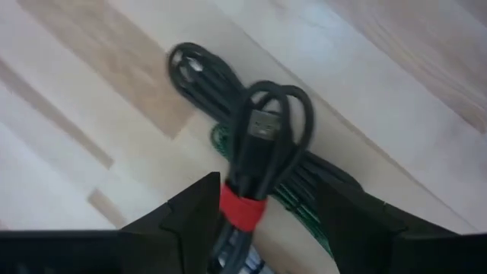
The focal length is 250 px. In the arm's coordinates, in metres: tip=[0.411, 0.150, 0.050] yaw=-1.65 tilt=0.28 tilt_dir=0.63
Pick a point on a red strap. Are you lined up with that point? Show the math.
Red strap: pixel (243, 208)
Going straight down, the gripper lands at: (270, 172)
Gap right in the picture ≈ -0.013 m
Gap up in the picture ≈ -0.020 m
Picture right, in the arm's axes = (cos(yaw), sin(yaw)) = (cos(-1.65), sin(-1.65)) = (-0.079, -0.997)
Picture up, in the arm's axes = (-sin(yaw), cos(yaw)) = (0.997, -0.079)
Move = gap right × picture right + gap up × picture up = -0.013 × (-0.079, -0.997) + (-0.020) × (0.997, -0.079) = (-0.019, 0.015) m
New position = tip + move = (0.411, 0.150) + (-0.019, 0.015) = (0.392, 0.165) m
Length of the move = √((-0.019)² + 0.015²) = 0.024 m
Lined up (within 0.02 m)? 0.024 ≥ 0.02, so no
